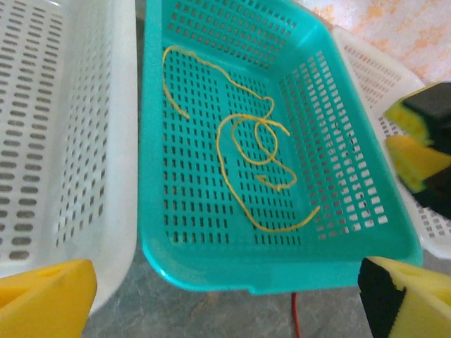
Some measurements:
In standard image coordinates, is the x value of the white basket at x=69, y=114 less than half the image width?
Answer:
Yes.
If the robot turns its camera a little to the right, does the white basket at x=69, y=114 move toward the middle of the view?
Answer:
No.
